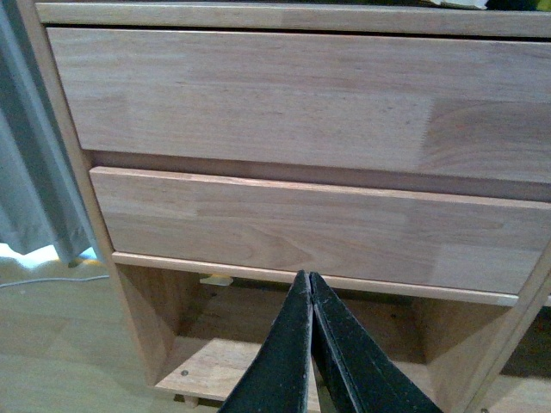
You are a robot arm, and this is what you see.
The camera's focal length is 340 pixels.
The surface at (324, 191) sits 0.384m from the camera.
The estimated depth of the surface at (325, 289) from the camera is 0.089m.
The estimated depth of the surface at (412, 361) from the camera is 0.728m.
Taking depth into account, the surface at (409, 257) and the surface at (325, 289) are 0.364m apart.
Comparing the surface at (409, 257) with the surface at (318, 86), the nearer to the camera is the surface at (318, 86).
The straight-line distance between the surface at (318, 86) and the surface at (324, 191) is 0.114m.
